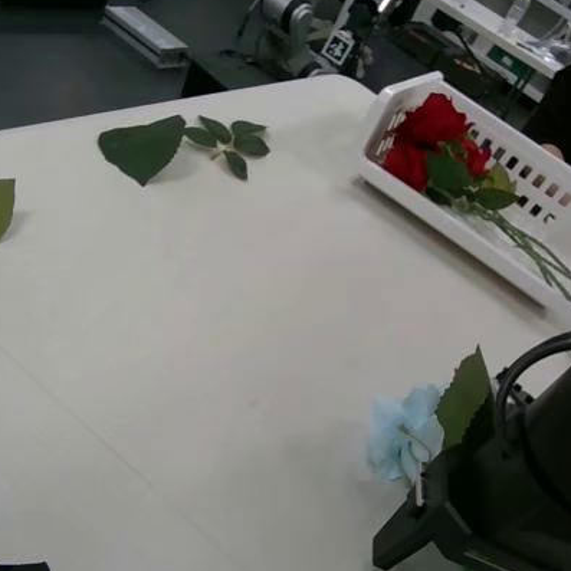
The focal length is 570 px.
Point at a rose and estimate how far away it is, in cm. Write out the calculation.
Pixel: (404, 161)
Edge pixels: (389, 152), (426, 174)
Span in pixels = √((426 - 389)² + (174 - 152)²) = 43 px
True span ≈ 5.6 cm
Depth = focal length · true span / span in pixels = 570 · 5.6 / 43 = 74.2 cm
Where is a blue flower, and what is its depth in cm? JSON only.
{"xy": [387, 446], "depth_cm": 41.9}
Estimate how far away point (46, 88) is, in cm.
208.2
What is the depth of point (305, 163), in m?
0.728
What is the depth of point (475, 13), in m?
2.757
